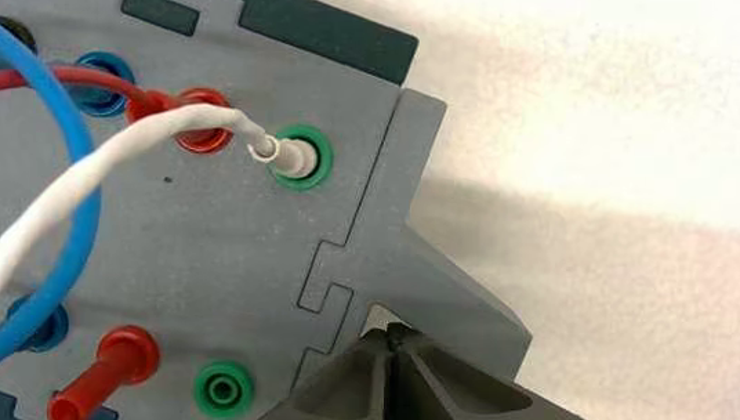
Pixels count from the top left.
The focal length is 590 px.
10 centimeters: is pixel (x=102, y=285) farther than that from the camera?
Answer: Yes.
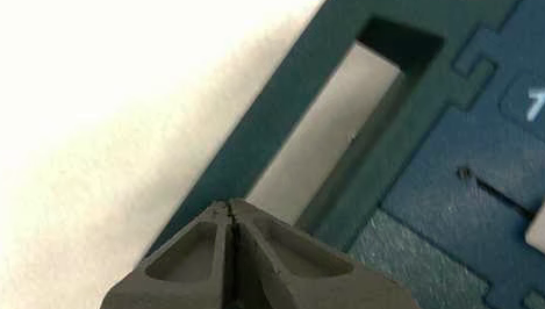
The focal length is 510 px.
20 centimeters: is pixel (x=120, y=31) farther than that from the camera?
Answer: Yes.
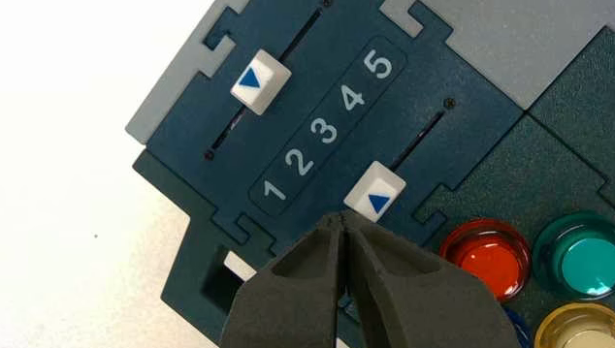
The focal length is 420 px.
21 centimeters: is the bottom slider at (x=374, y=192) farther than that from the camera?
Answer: No.
